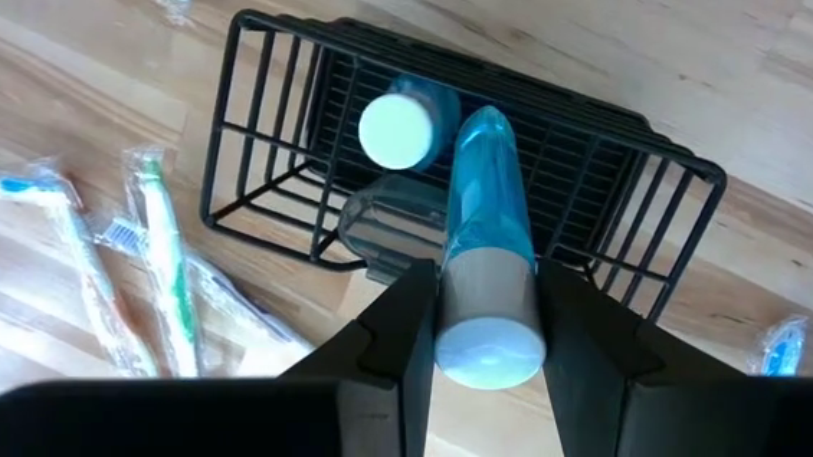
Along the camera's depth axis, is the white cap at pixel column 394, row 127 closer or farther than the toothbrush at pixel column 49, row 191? closer
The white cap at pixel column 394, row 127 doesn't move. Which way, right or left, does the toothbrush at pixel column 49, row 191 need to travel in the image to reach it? right
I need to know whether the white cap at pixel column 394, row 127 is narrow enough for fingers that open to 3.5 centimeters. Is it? yes
